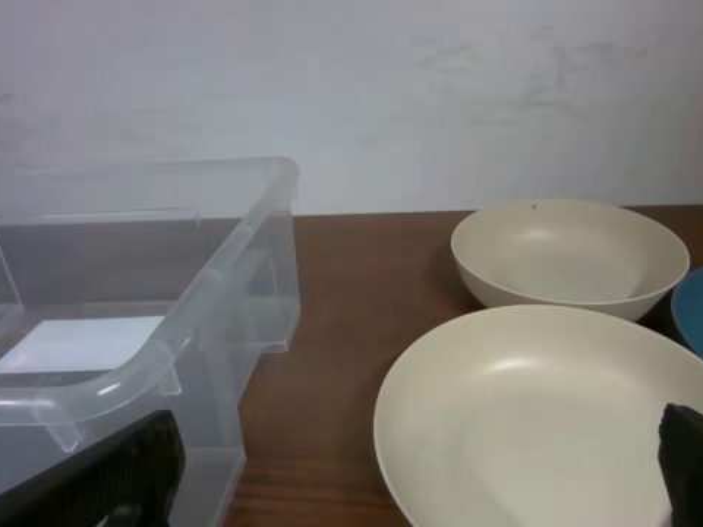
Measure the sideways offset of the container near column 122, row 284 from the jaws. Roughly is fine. left 27 centimetres
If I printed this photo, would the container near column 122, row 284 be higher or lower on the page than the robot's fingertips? higher
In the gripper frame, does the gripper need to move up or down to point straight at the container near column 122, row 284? down
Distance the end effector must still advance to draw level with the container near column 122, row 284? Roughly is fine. 32 centimetres
